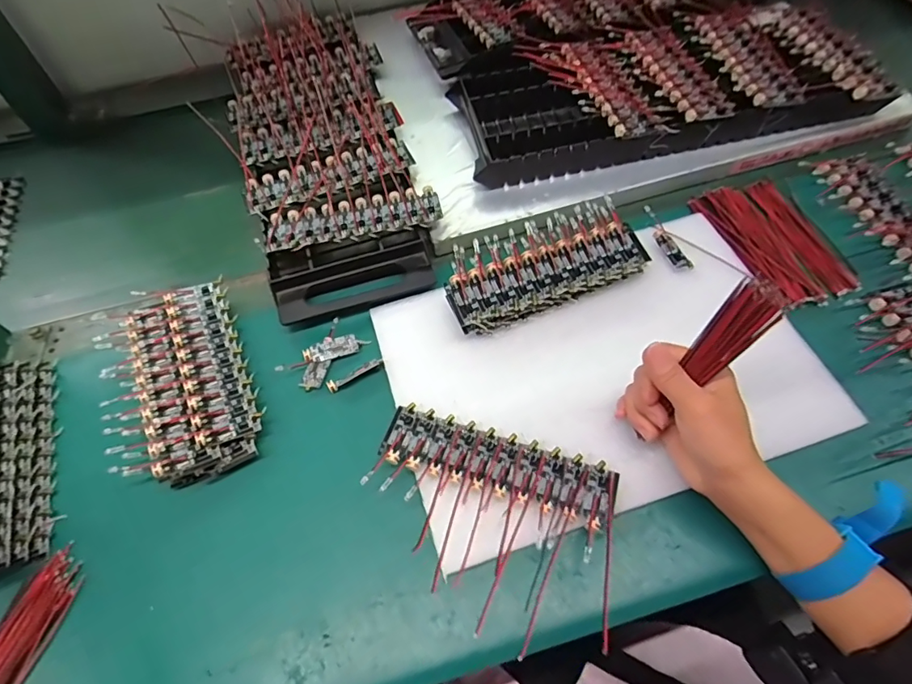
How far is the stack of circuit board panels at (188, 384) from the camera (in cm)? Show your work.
Edges: (178, 289), (178, 488)
Actual size ≈ 15.7 cm
Size in pixels = 488 - 289 = 199 px
Focal length ≈ 500 px
Distance from the camera = focal length * actual size / size in pixels = 500 * 15.7 / 199 = 39.4 cm
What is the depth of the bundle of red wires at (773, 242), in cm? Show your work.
Edges: (720, 187), (825, 299)
Actual size ≈ 13.8 cm
Size in pixels = sqrt((825 - 720)^2 + (299 - 187)^2) = 154 px
Distance from the camera = focal length * actual size / size in pixels = 500 * 13.8 / 154 = 44.8 cm
